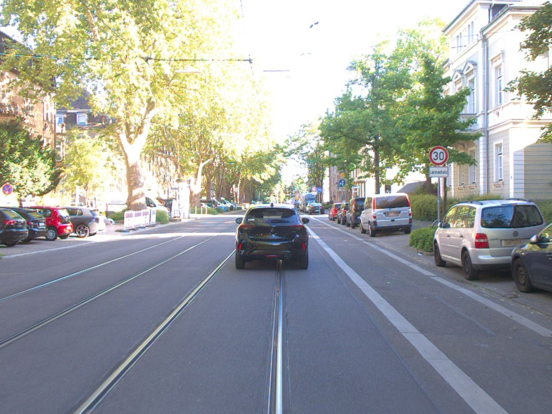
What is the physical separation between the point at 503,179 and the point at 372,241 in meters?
8.79

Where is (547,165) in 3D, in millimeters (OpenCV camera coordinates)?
(12805, -1889, 29137)

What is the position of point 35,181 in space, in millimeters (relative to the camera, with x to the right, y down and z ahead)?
(-17603, -1829, 46461)

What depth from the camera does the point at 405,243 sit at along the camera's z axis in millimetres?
23670

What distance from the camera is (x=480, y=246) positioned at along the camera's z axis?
514 inches

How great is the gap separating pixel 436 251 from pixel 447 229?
118 cm

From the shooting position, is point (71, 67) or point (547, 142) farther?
point (71, 67)

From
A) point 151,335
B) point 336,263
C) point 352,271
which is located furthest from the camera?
point 336,263

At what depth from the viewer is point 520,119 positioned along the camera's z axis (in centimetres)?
2898

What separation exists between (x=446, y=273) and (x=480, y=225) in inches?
76.9

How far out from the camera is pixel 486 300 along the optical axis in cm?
1050

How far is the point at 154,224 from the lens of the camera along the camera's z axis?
43890 mm

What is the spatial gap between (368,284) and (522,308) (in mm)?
3054

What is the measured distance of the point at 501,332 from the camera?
25.7 feet

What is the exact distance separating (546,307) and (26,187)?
42178 mm

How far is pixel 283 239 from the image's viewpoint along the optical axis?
1366 centimetres

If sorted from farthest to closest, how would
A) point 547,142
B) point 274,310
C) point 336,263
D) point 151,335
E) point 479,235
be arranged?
point 547,142 > point 336,263 > point 479,235 > point 274,310 > point 151,335

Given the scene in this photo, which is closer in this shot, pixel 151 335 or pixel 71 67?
pixel 151 335

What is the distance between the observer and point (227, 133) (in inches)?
3005

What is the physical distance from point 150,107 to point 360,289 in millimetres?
38461

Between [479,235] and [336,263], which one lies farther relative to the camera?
[336,263]

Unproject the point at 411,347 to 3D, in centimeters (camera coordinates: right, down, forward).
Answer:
(147, 145, 674)

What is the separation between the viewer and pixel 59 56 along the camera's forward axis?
39.6m
